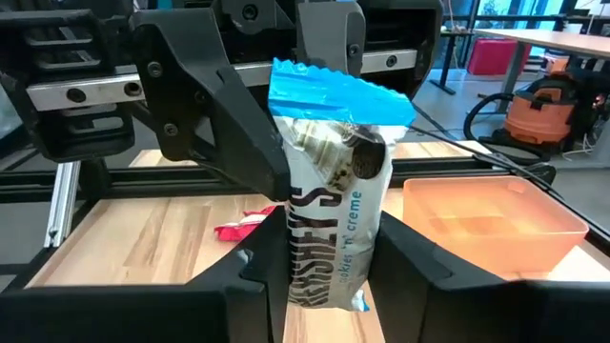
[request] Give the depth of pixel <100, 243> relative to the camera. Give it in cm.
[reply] Its depth is about 41.5 centimetres.
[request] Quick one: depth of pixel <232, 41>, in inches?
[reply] Roughly 5.3 inches from the viewpoint.
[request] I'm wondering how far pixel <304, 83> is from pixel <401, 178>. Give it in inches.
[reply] 19.7 inches
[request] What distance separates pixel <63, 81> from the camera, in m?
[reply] The camera is 0.121 metres from pixel <63, 81>.
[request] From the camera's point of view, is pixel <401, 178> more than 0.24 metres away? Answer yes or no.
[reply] yes
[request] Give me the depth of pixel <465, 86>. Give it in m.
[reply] About 4.210 metres.
